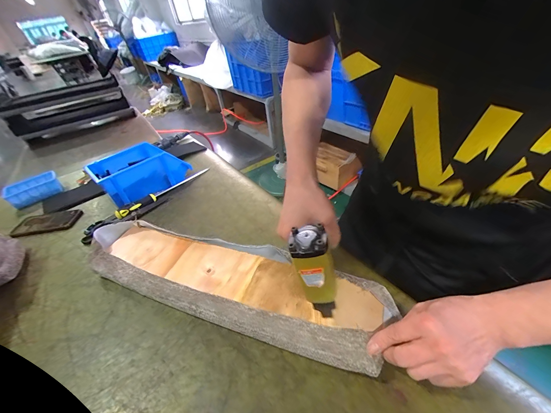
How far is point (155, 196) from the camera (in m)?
0.705
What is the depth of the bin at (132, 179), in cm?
72.5
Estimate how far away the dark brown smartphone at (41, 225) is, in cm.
66.7
